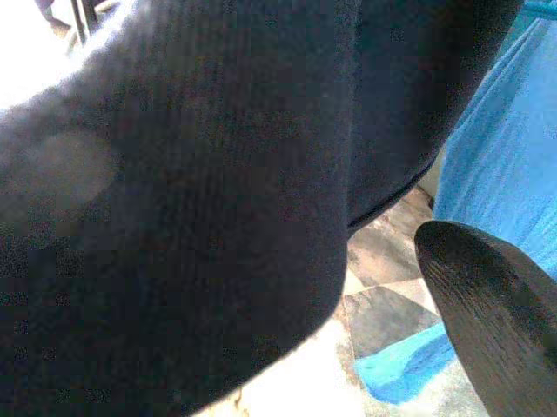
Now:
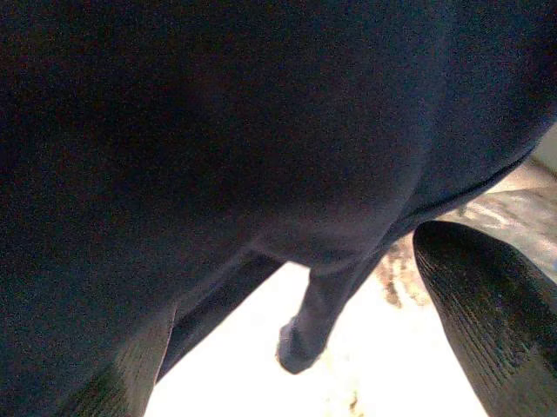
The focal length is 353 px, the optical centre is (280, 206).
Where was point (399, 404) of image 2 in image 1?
[280, 393]
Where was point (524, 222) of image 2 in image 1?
[392, 221]
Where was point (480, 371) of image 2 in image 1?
on the gripper
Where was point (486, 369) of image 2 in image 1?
on the gripper
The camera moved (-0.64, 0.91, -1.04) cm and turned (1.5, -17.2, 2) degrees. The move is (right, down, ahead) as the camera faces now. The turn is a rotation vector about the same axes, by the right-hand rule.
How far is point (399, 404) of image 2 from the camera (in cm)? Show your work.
In image 1: (280, 393)
Lens distortion: small
With the camera's turn undone = (280, 393) rotated by (-1.5, 17.2, -2) degrees = (397, 413)
Parallax in y = 413 - 404 = 9 px, too small to triangulate
Depth ≈ 63.0 cm
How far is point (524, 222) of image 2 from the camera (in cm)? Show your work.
In image 1: (392, 221)
Lens distortion: small
With the camera's turn undone = (392, 221) rotated by (-1.5, 17.2, -2) degrees = (526, 227)
Parallax in y = 227 - 222 = 5 px, too small to triangulate
Depth ≈ 88.6 cm
